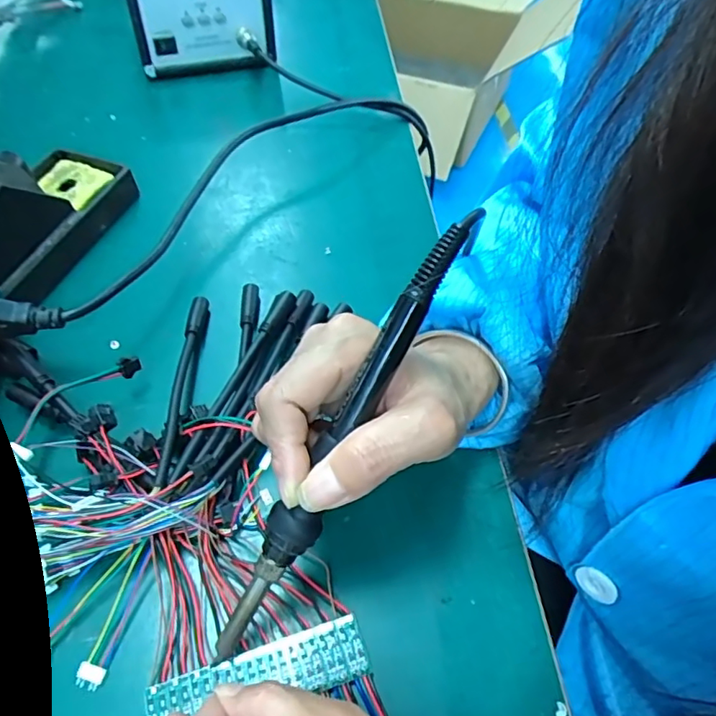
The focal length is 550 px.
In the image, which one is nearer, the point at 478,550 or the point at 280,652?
the point at 280,652

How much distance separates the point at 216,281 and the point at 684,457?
0.995ft

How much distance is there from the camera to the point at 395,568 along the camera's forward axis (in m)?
0.268

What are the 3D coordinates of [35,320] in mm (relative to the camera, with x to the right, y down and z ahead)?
(-179, -21, 298)

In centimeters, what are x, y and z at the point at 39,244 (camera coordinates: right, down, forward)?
(-21.2, -7.6, 36.0)

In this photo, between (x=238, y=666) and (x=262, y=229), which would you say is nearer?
(x=238, y=666)

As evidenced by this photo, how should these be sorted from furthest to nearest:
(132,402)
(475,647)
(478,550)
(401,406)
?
(132,402) → (478,550) → (475,647) → (401,406)

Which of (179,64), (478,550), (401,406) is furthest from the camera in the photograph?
(179,64)

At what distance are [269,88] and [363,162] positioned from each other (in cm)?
15.1

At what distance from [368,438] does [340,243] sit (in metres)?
0.241

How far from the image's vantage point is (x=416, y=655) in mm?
245

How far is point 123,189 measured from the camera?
42.0 cm

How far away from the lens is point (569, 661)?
0.298m

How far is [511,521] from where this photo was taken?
0.285m

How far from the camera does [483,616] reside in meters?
0.257

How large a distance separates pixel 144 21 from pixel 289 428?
48.7cm

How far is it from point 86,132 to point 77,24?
225mm

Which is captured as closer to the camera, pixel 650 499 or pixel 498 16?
pixel 650 499

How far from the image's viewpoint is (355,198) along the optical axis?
0.460 metres

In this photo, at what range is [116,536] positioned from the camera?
0.811 feet

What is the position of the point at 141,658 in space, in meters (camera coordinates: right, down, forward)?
(-0.099, 0.137, 0.240)

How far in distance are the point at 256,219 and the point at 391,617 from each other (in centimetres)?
30.0

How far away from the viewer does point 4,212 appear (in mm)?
336
